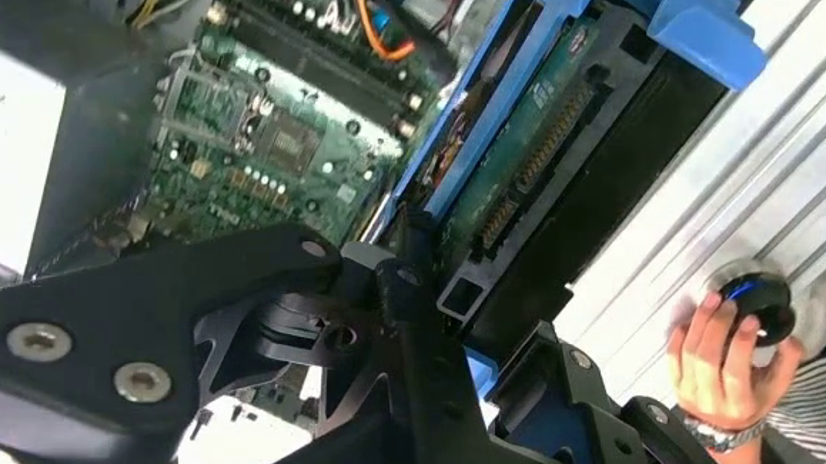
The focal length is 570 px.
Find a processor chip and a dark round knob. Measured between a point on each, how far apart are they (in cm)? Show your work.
Processor chip: pixel (288, 142), depth ≈ 43.8 cm
Dark round knob: pixel (761, 294), depth ≈ 46.1 cm
Offset in the image plane ≈ 39.9 cm
Depth offset = 46.1 − 43.8 = 2.3 cm
Distance = √(offset in the image plane² + depth offset²) = √(39.9² + 2.3²) = 40.0 cm
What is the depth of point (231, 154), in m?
0.45
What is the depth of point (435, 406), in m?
0.08
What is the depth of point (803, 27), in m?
0.40
